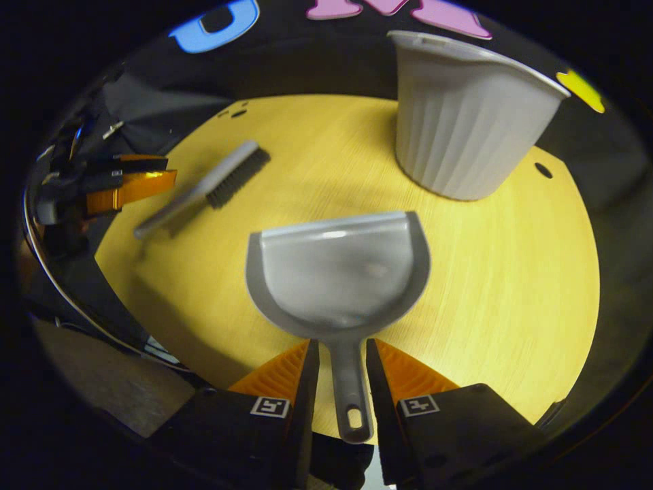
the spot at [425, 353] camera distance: 20.6 centimetres
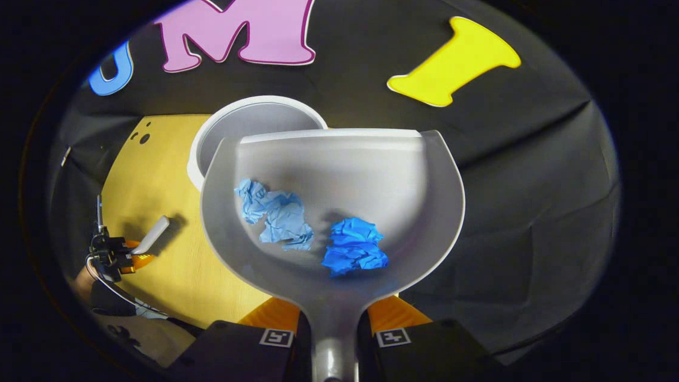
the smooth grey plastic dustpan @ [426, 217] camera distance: 14.8 centimetres
